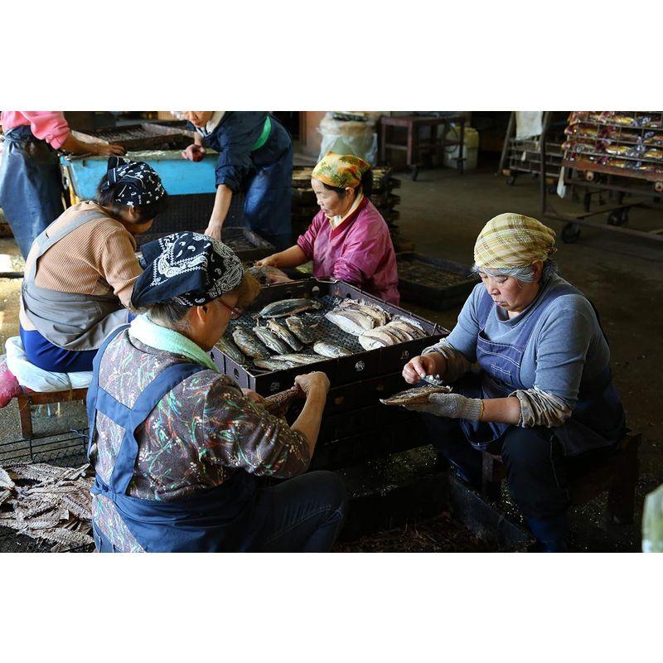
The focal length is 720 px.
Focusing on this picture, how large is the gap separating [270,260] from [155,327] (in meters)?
2.55

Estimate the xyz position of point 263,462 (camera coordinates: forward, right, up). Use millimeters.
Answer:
(2074, -196, -375)

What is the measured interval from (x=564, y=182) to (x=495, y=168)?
4423mm

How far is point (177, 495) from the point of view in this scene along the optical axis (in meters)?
2.09

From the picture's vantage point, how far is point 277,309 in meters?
3.75

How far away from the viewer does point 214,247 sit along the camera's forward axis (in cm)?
209

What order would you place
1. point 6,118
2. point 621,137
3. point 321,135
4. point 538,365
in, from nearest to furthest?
point 538,365, point 6,118, point 621,137, point 321,135

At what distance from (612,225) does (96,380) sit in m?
7.49

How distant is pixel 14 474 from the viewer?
361 cm

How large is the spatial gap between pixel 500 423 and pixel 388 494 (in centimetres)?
57

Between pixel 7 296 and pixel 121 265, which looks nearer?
pixel 121 265

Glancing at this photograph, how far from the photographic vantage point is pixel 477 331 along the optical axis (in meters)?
3.10

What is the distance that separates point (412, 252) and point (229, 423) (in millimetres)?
5368

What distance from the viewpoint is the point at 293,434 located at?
222 centimetres

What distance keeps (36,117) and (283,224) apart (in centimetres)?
201

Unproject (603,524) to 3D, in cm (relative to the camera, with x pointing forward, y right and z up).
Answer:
(334, 126, -89)

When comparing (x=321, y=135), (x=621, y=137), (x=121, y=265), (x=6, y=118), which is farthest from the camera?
(x=321, y=135)

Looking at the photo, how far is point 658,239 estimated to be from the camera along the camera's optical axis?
24.6 feet

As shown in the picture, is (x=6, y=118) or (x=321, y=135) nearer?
(x=6, y=118)

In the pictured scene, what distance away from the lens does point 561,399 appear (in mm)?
2664

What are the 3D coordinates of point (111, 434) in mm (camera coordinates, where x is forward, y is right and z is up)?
(2135, -651, -305)

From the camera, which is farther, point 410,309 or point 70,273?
point 410,309

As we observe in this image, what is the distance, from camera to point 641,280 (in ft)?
22.8
